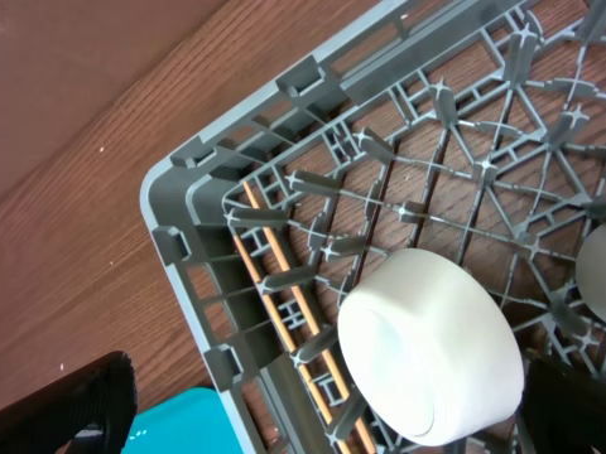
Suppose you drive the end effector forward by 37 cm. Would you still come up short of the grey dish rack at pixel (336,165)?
no

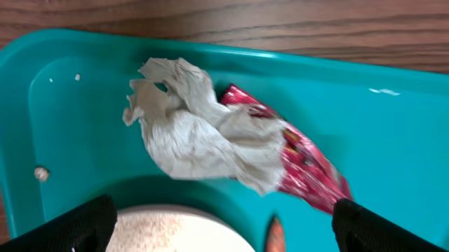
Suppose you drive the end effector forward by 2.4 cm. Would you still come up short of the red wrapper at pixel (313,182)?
yes

